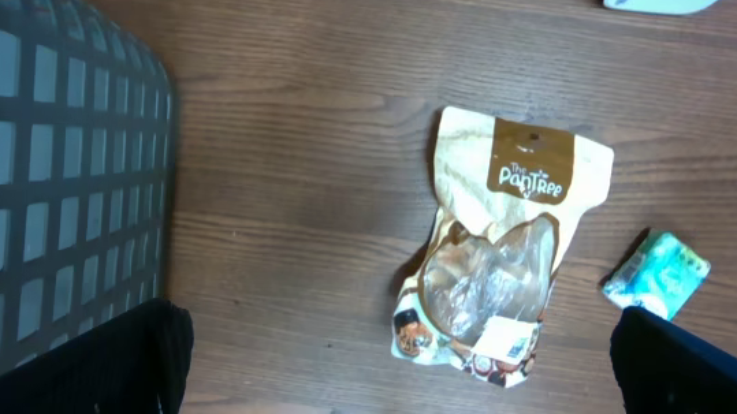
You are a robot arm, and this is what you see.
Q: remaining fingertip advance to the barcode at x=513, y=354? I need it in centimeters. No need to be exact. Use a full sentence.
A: Projected onto the approach axis, the distance from the fingertips to the barcode at x=513, y=354 comes to 20 centimeters.
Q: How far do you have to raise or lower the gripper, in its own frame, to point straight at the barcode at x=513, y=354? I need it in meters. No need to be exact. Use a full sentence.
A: For the arm to point straight at the barcode at x=513, y=354, its up/down shift in the gripper frame is 0.23 meters down.
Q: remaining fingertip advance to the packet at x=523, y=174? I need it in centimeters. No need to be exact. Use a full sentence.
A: Projected onto the approach axis, the distance from the fingertips to the packet at x=523, y=174 comes to 24 centimeters.
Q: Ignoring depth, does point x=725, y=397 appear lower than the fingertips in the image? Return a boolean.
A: True.
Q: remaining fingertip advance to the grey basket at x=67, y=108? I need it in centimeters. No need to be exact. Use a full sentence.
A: Projected onto the approach axis, the distance from the fingertips to the grey basket at x=67, y=108 comes to 14 centimeters.
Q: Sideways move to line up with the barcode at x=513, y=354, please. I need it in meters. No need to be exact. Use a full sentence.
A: Taken left-right from the claw, the barcode at x=513, y=354 is located 0.10 meters to the right.
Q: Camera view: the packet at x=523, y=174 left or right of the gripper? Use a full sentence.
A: The side of the gripper that the packet at x=523, y=174 is on is the right.
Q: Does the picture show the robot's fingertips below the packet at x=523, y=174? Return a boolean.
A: True.
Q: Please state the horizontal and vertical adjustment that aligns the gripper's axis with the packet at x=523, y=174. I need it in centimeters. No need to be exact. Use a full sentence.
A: The in-plane displacement from the gripper axis to the packet at x=523, y=174 amounts to 10 centimeters to the right and 9 centimeters down.
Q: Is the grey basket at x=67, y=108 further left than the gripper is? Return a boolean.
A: True
